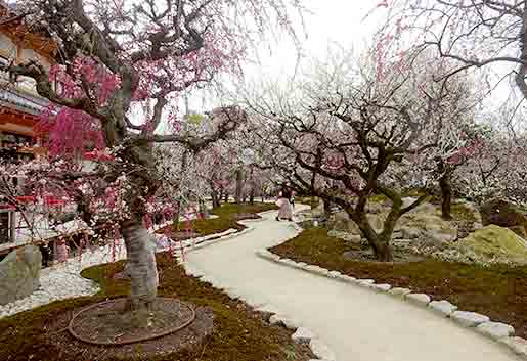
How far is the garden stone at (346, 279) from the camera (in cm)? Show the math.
Edges: (336, 275), (355, 280)
Physical span ≈ 34.6 cm
Apparent span = √((355 - 336)² + (280 - 275)²) = 20 px
Focal length ≈ 390 px
Depth = focal length × physical span / apparent span = 390 × 34.6 / 20 = 674.7 cm
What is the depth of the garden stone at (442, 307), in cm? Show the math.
Edges: (431, 300), (453, 312)
Physical span ≈ 32.1 cm
Apparent span = √((453 - 431)² + (312 - 300)²) = 25 px
Depth = focal length × physical span / apparent span = 390 × 32.1 / 25 = 500.8 cm
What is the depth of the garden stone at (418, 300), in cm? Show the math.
Edges: (405, 295), (430, 301)
Physical span ≈ 36.2 cm
Apparent span = √((430 - 405)² + (301 - 295)²) = 26 px
Depth = focal length × physical span / apparent span = 390 × 36.2 / 26 = 543.0 cm
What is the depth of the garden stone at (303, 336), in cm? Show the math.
Edges: (293, 332), (312, 339)
Physical span ≈ 22.1 cm
Apparent span = √((312 - 293)² + (339 - 332)²) = 20 px
Depth = focal length × physical span / apparent span = 390 × 22.1 / 20 = 430.9 cm
